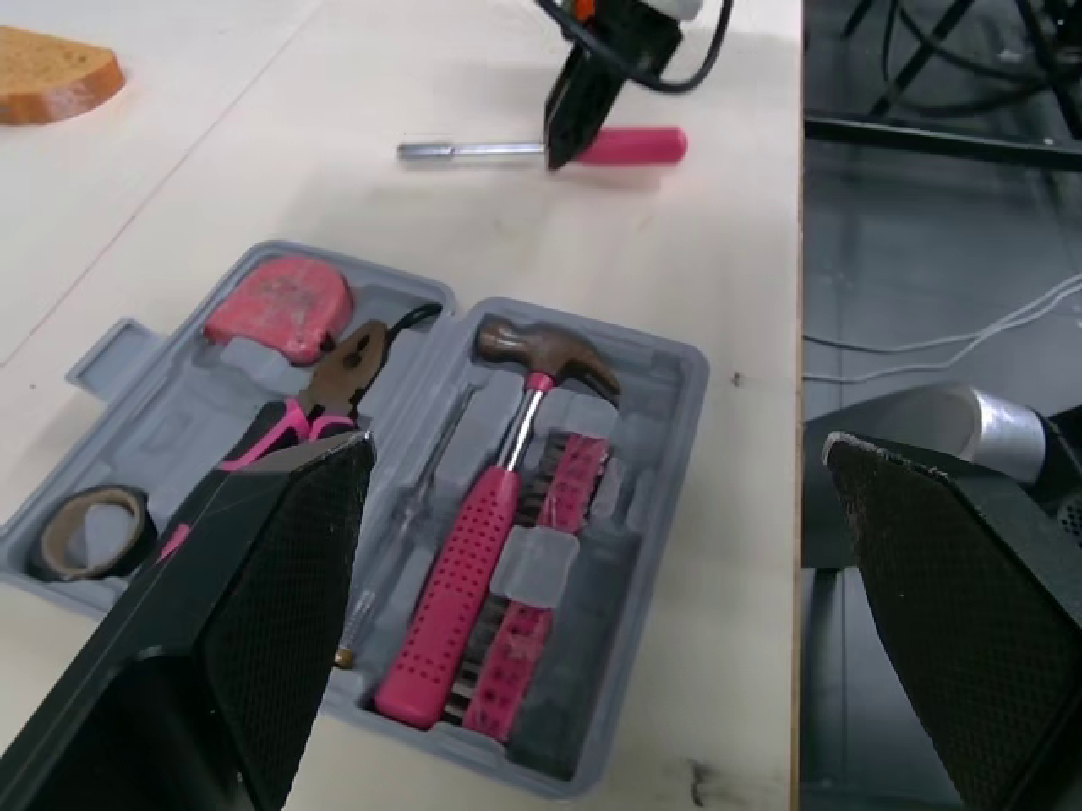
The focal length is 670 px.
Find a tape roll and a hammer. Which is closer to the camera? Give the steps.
Tape roll: at (51, 561), depth ≈ 25.6 cm
Hammer: at (411, 696), depth ≈ 22.5 cm
Depths: 22.5 < 25.6
Answer: hammer
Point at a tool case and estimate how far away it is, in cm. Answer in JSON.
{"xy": [181, 396], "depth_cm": 30.2}
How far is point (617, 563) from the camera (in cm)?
26.2
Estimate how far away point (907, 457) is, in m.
0.086
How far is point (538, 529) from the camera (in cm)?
26.1
